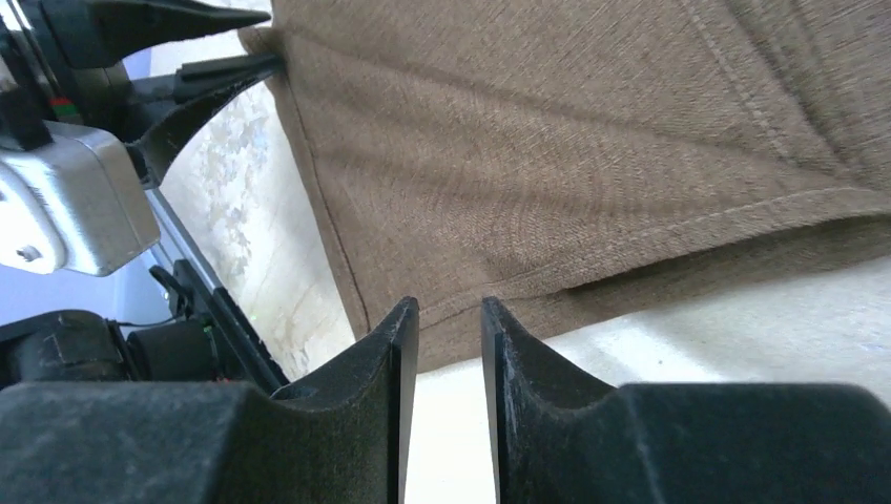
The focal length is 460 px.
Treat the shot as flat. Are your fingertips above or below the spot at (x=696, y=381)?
above
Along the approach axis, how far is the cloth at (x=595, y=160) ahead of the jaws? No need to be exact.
5 cm
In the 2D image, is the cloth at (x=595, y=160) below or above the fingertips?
above
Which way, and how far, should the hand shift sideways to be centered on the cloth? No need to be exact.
5 cm to the right
